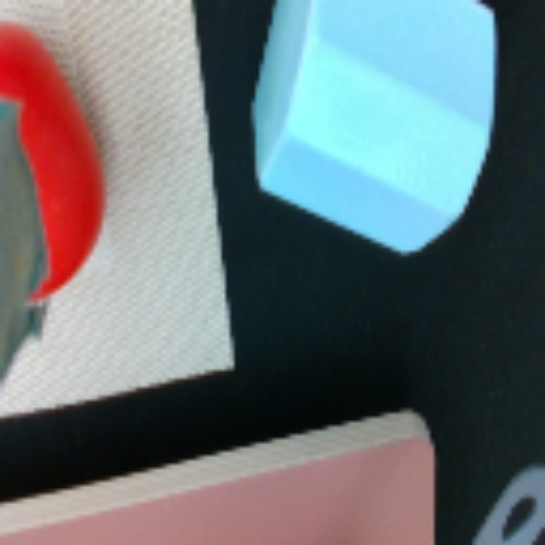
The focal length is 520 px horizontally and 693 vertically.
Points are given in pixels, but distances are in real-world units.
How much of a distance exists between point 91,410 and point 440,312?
0.465ft

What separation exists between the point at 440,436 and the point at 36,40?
7.29 inches

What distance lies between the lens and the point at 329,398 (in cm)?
21.4

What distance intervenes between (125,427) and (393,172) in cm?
14.6

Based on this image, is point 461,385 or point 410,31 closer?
point 410,31

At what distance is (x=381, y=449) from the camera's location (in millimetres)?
183

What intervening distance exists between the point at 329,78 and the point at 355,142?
0.042 ft

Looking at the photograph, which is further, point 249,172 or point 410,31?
point 249,172

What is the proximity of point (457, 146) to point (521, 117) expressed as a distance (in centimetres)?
5.6

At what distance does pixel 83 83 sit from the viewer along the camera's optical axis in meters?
0.166

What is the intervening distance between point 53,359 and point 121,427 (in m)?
0.034

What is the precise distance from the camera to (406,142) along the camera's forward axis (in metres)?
0.121

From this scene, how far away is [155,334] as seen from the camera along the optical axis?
0.668ft

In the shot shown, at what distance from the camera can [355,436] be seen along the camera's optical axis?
185mm

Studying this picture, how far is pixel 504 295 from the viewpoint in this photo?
7.47 inches

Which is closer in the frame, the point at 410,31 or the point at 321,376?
the point at 410,31

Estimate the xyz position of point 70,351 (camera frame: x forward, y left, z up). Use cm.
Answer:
(20.8, 8.0, -2.2)

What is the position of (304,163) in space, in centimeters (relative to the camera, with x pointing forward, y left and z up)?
(12.6, -0.8, 2.1)

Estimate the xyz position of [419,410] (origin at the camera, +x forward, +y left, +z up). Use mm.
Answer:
(213, -60, -41)

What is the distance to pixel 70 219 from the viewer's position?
0.526ft

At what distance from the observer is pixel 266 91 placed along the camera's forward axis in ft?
0.483
